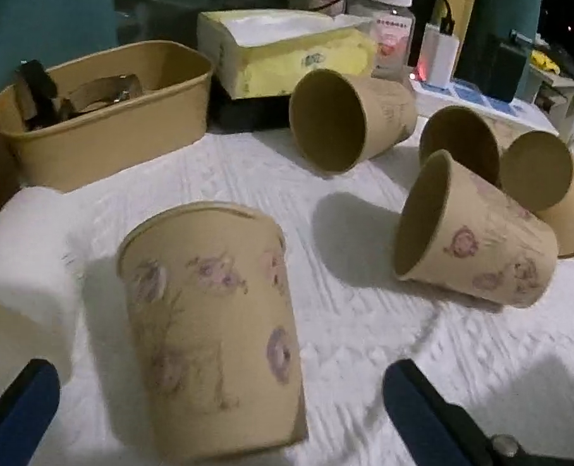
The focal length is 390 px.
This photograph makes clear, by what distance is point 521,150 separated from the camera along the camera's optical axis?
0.208 meters

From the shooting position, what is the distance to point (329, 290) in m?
0.208

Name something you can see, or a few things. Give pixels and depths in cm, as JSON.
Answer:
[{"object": "jar", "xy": [385, 18], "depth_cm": 36.5}, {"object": "brown paper tray", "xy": [110, 113], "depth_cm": 22.2}, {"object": "yellow tissue box", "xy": [287, 50], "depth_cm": 25.6}]

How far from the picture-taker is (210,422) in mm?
103

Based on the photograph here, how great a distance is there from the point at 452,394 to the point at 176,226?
0.154 m

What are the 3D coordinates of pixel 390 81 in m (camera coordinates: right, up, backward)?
(0.085, 0.118, -0.283)

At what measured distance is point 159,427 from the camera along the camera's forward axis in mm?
109

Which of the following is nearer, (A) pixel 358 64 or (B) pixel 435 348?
(B) pixel 435 348

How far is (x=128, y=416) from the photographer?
14.4cm

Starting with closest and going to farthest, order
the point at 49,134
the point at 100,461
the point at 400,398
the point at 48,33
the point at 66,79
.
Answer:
1. the point at 400,398
2. the point at 100,461
3. the point at 49,134
4. the point at 48,33
5. the point at 66,79

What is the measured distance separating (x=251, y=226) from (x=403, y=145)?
23.1 cm

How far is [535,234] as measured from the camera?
179mm

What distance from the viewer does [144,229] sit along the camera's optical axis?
5.40 inches

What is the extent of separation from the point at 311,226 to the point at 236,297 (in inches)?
4.87

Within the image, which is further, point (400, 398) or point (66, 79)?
point (66, 79)

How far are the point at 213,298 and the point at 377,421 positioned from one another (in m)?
0.099

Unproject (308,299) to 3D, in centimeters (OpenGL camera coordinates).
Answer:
(1.2, -3.5, -20.2)

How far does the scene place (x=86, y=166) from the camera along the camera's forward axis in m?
0.235
